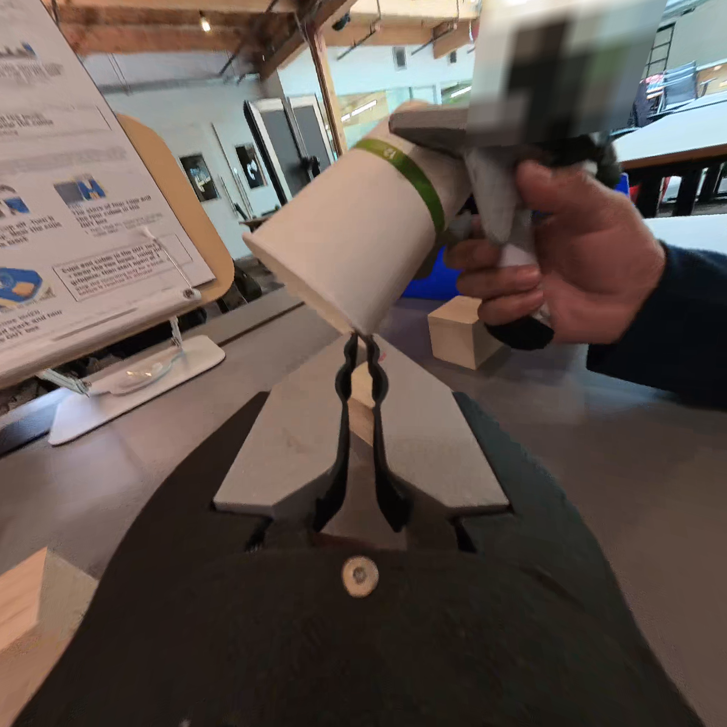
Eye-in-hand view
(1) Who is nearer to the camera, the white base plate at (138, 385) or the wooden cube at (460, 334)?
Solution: The wooden cube.
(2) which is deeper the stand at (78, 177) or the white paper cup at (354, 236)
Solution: The stand.
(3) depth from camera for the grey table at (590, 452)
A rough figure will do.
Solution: Roughly 8 in.
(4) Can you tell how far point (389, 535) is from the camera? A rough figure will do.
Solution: Roughly 7 in.
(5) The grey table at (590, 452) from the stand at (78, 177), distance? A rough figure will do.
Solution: Roughly 21 in.
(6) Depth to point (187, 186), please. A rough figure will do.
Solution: Roughly 15 in.
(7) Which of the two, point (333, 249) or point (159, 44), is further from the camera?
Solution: Point (159, 44).
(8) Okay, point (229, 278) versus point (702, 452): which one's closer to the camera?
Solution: Point (702, 452).
